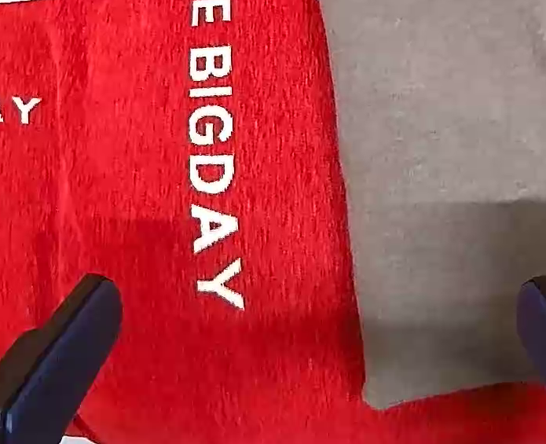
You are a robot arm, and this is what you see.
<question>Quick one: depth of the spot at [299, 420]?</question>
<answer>Approx. 34.3 cm</answer>
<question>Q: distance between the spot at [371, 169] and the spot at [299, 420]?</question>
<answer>Approx. 19.5 cm</answer>
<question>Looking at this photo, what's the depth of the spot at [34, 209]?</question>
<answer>Approx. 39.8 cm</answer>
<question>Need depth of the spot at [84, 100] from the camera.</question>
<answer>Approx. 39.8 cm</answer>
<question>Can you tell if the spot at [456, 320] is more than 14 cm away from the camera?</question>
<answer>Yes</answer>
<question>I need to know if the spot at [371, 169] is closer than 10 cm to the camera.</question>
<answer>No</answer>
